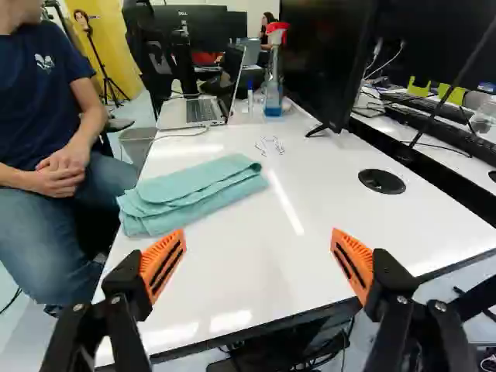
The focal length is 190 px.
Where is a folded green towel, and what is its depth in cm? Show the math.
Location: (194, 193)
Endpoints: (121, 217), (260, 171)
Apparent span = sqrt((260 - 121)^2 + (217 - 171)^2) = 146 px
Real span ≈ 25.1 cm
Distance = focal length * real span / apparent span = 190 * 25.1 / 146 = 32.7 cm
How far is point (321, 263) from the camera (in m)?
0.245
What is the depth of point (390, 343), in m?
0.083
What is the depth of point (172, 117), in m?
0.647
